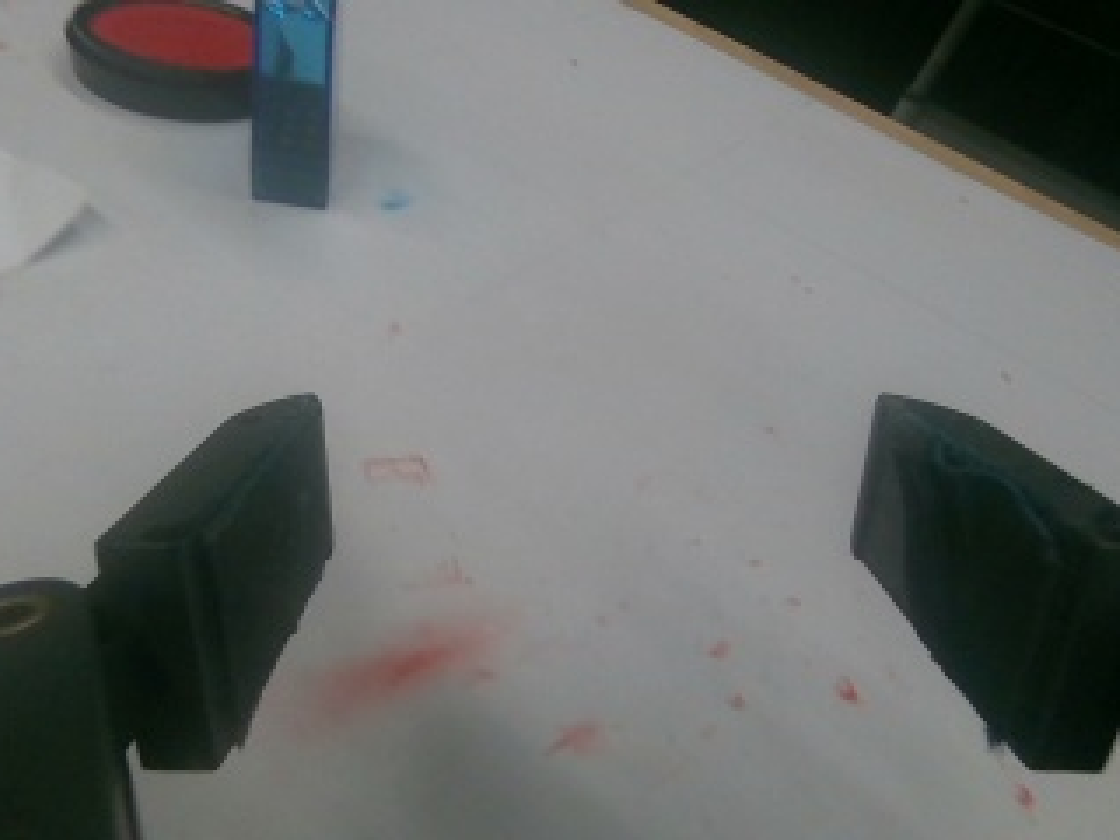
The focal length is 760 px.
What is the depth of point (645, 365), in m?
0.209
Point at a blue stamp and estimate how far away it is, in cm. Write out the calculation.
Location: (292, 106)
Edge pixels: (252, 102), (329, 105)
Size in the image = sqrt((329 - 252)**2 + (105 - 102)**2) = 77 px
Actual size ~ 2.0 cm
Depth = focal length * actual size / size in the image = 760 * 2.0 / 77 = 19.7 cm
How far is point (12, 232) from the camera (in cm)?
18.5
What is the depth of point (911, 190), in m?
0.347
